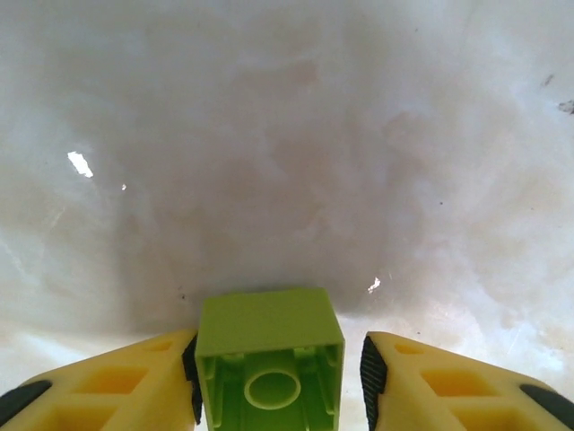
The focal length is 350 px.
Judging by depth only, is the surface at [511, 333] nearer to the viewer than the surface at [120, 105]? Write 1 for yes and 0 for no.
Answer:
0
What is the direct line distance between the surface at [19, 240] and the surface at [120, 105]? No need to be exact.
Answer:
approx. 4cm
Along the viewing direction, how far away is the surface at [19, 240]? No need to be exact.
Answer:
approx. 8cm
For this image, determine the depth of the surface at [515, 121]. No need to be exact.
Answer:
approx. 8cm
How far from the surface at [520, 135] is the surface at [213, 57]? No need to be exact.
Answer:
approx. 7cm
